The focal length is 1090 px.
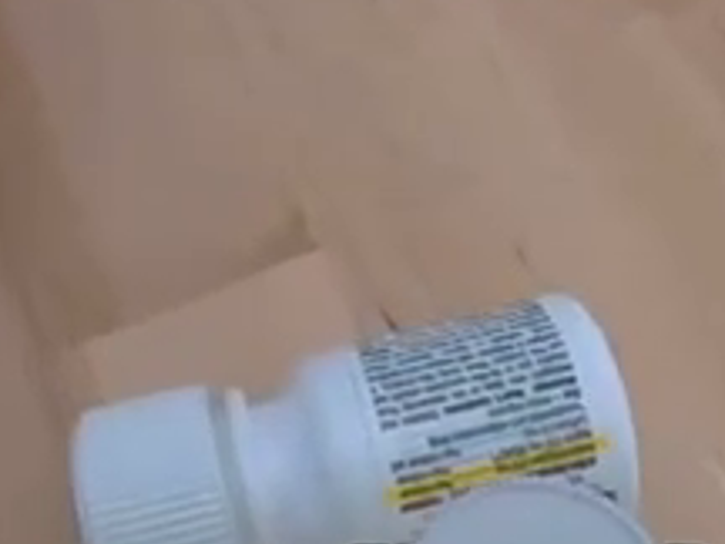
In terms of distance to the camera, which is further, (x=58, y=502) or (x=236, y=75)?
(x=236, y=75)

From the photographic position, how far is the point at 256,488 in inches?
5.32

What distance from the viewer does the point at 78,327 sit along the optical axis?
17.2 cm

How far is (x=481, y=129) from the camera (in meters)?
0.19

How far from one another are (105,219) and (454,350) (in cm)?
6.8

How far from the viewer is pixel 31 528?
0.520 feet

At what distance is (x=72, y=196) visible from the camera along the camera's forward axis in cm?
18.2

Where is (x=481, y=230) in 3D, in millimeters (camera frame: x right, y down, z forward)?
(20, -7, 180)

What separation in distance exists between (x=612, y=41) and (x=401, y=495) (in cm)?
10.2

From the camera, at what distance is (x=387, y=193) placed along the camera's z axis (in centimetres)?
18.3

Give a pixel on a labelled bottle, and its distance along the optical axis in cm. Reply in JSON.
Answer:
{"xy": [374, 444], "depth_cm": 13.3}

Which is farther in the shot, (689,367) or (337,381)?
(689,367)

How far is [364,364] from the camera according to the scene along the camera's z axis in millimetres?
142

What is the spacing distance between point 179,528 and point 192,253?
0.183ft

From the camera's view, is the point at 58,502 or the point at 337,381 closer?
the point at 337,381

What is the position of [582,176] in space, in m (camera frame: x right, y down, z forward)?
(0.037, -0.016, 0.184)

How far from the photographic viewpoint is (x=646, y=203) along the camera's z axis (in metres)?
0.18

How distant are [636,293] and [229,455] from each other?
7.4 centimetres
